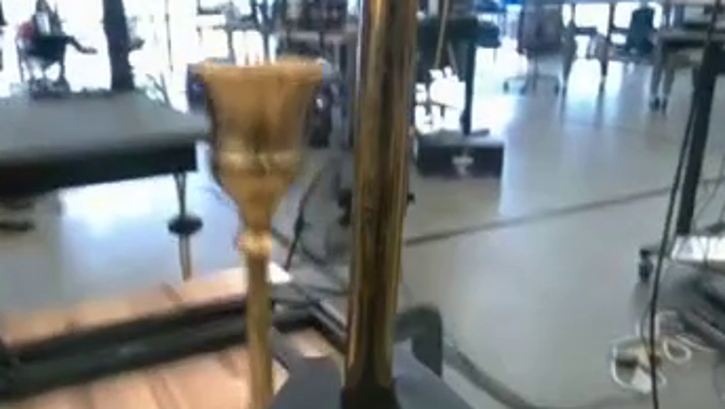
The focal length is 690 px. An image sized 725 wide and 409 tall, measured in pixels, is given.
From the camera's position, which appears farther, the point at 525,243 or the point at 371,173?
the point at 525,243

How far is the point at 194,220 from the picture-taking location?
1.248 metres

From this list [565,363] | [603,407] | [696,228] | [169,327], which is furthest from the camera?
[696,228]

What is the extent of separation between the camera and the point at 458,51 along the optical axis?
198.22 inches

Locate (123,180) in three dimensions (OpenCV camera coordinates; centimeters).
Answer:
(-33.0, -3.4, 91.8)

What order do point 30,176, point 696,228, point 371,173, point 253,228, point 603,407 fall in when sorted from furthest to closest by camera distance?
point 696,228 > point 603,407 > point 30,176 > point 253,228 > point 371,173

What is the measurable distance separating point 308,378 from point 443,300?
2.802 meters

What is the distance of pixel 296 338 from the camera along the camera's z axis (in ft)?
2.188

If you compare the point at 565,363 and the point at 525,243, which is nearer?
the point at 565,363

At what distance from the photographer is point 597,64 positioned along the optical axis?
5.742 meters

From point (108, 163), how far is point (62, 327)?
29.6cm

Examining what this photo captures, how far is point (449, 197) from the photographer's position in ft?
13.786

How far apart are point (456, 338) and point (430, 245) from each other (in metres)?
0.955

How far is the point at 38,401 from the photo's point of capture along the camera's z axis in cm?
54.6

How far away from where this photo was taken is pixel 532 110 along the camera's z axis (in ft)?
18.809

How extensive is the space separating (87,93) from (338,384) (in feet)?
4.398

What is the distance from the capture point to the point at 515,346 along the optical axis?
2.483 meters

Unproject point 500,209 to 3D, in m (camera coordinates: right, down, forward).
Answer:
(0.763, 0.039, 3.982)

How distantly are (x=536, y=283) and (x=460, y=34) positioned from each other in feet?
8.163

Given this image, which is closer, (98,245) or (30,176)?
(30,176)

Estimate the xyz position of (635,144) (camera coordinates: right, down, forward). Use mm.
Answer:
(1992, -427, 5359)

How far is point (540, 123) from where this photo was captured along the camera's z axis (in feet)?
18.438

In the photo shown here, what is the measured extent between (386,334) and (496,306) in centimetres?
279.3
